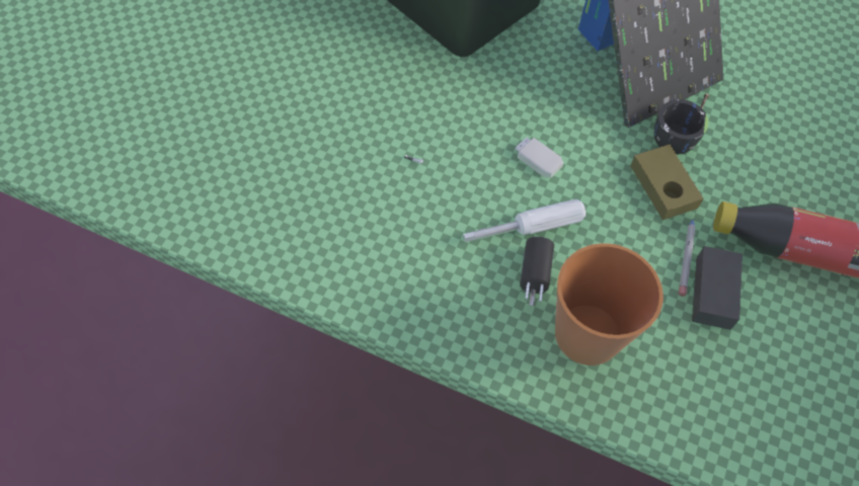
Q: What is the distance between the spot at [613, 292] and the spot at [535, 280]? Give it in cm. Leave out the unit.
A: 7.1
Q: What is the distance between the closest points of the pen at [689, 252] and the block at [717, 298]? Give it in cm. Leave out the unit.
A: 0.6
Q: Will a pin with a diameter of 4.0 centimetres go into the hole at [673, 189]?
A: no
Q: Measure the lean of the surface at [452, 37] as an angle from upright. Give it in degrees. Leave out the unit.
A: 0
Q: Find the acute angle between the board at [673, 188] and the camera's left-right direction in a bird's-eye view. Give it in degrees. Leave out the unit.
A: 69
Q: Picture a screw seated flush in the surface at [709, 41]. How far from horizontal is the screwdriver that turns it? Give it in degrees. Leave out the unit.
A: 31
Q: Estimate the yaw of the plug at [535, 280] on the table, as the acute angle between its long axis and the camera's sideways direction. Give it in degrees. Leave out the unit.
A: 80
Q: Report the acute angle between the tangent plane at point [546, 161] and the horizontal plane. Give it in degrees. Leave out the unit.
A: 0
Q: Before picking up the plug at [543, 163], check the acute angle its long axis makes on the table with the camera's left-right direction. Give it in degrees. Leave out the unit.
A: 42
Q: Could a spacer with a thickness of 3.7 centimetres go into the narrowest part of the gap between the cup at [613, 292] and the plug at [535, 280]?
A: no
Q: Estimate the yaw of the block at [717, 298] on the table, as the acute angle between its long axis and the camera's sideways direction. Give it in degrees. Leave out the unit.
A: 77
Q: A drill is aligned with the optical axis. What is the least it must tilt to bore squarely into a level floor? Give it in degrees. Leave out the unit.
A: 29
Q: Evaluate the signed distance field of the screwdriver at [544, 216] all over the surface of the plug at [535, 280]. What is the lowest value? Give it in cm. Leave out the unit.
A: 1.0
